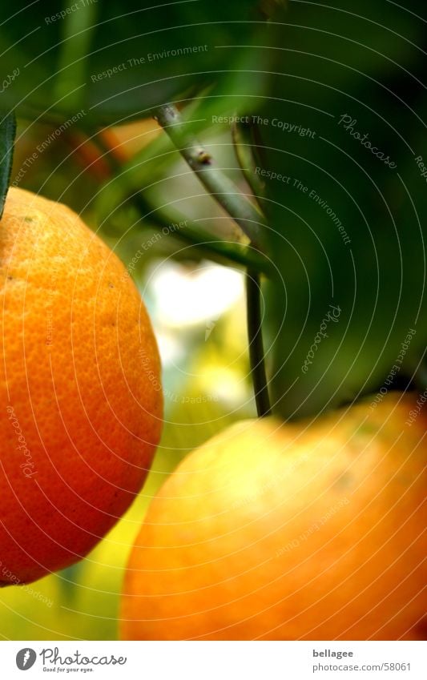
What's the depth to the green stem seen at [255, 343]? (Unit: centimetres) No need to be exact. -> 25 centimeters
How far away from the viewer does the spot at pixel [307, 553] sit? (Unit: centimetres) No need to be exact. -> 23 centimeters
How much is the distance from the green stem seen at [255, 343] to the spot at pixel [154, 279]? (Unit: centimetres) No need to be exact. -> 5 centimeters
